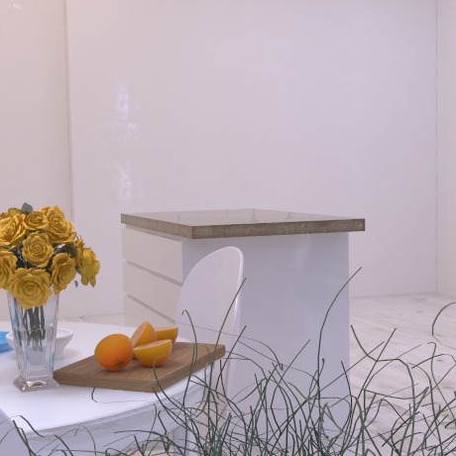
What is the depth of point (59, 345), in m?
1.911
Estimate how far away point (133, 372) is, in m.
1.778
